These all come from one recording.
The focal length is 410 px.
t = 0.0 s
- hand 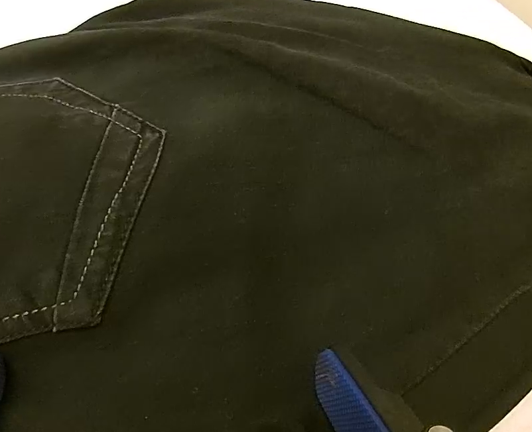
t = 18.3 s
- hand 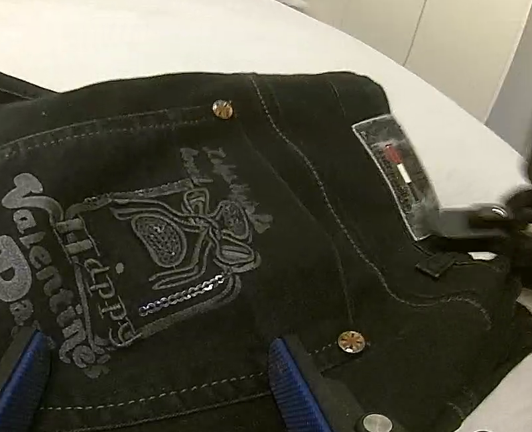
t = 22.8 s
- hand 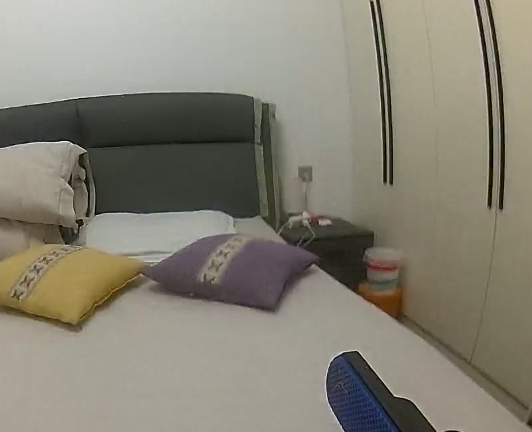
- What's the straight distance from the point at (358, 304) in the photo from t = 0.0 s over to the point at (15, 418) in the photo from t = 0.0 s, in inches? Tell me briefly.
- Close to 4.3 inches.
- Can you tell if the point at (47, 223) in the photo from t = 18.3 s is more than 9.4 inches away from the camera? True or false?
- False
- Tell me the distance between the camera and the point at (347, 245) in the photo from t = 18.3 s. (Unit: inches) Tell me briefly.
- 7.6 inches or so.
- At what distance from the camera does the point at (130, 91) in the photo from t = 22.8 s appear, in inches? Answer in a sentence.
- The camera is 79.6 inches from the point at (130, 91) in the photo from t = 22.8 s.
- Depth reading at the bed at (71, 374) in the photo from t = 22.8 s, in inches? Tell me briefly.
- 27.0 inches, roughly.
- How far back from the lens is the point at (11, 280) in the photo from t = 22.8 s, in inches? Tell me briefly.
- Estimated at 37.1 inches.
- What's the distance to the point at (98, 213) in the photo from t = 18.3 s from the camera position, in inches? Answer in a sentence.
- The camera is 5.9 inches from the point at (98, 213) in the photo from t = 18.3 s.
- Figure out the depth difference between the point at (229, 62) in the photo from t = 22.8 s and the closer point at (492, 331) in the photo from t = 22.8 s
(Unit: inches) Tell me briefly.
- by 29.3 inches
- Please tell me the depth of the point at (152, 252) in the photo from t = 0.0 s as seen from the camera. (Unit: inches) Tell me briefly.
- 4.9 inches or so.
